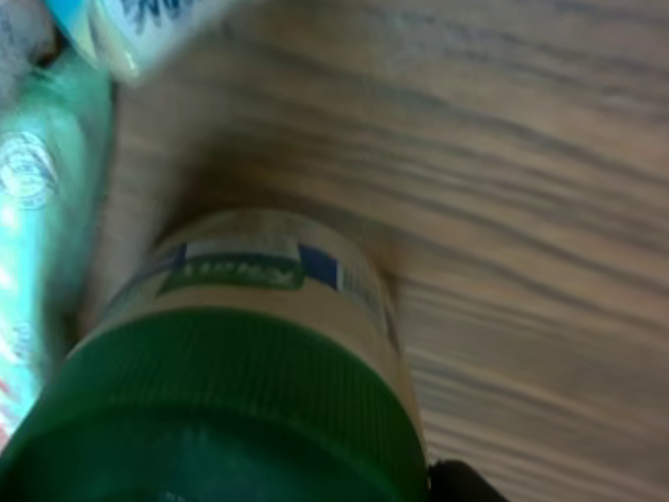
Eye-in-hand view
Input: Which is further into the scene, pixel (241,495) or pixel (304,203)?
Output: Pixel (304,203).
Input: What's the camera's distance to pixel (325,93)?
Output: 15 centimeters.
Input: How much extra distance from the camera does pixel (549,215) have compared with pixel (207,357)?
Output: 8 centimeters.
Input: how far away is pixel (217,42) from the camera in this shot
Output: 14 centimeters.
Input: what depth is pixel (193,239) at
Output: 13 centimeters.
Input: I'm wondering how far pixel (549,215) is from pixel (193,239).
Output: 8 centimeters.
